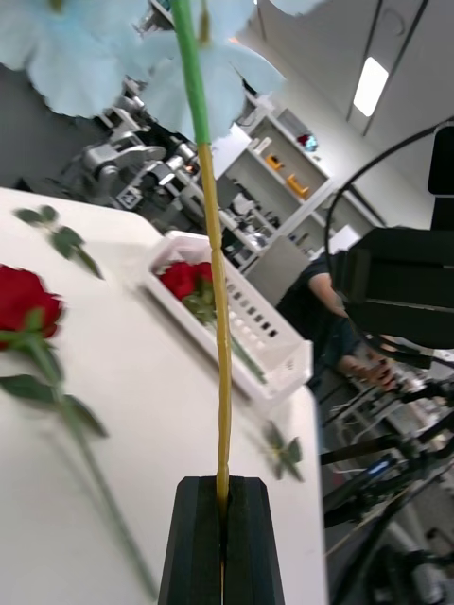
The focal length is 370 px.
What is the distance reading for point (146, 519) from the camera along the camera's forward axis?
33.5 cm

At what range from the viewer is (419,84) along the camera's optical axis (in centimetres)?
356.8

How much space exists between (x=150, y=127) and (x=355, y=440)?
11.007ft

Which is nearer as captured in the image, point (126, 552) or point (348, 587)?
point (126, 552)

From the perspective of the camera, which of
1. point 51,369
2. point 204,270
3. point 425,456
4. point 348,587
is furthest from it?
point 348,587

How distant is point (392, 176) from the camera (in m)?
5.183

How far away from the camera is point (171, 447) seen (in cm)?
43.4

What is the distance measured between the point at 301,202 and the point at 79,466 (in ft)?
17.622

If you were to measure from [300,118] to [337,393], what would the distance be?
3.837 m

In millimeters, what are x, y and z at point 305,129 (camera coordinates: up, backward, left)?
(2466, -5254, -1139)

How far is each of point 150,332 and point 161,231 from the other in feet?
11.360

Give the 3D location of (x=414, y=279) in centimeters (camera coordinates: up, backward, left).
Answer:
(1.3, -20.7, -10.6)

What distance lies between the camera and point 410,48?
3278 mm

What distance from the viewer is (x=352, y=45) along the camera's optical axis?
3.859 metres

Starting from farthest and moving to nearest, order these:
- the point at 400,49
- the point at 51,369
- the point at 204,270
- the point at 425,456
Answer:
the point at 400,49 → the point at 425,456 → the point at 204,270 → the point at 51,369

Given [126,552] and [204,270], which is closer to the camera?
[126,552]

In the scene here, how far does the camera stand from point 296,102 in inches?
207.13

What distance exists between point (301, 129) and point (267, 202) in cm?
114.3

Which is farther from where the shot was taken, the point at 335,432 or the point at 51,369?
the point at 335,432

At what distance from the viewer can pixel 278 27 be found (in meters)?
4.676

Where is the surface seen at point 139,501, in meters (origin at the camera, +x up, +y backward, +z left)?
(-0.186, -0.344, 0.080)

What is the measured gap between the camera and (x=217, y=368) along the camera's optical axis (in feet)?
2.282

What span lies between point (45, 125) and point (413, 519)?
15.935 feet
